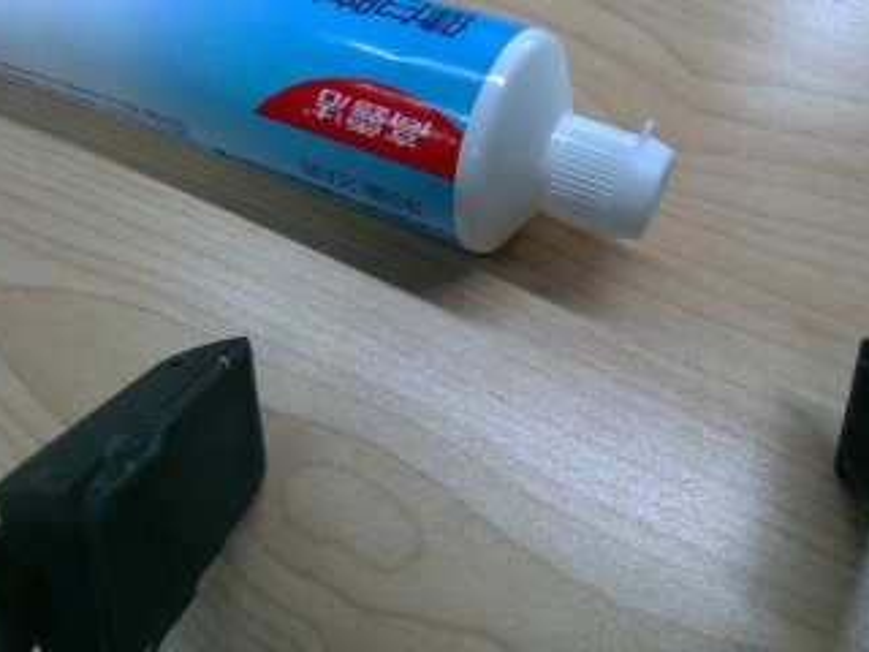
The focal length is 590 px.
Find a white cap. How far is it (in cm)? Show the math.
Position in the image: (606, 169)
Opposite edges: (546, 173), (668, 182)
Span in pixels = √((668 - 546)² + (182 - 173)²) = 122 px
Real span ≈ 1.9 cm
Depth = focal length × real span / span in pixels = 590 × 1.9 / 122 = 9.2 cm
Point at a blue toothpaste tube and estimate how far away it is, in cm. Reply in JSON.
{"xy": [316, 101], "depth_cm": 9.4}
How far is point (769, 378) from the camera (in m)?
0.10
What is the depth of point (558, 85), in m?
0.09
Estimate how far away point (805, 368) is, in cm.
10.5
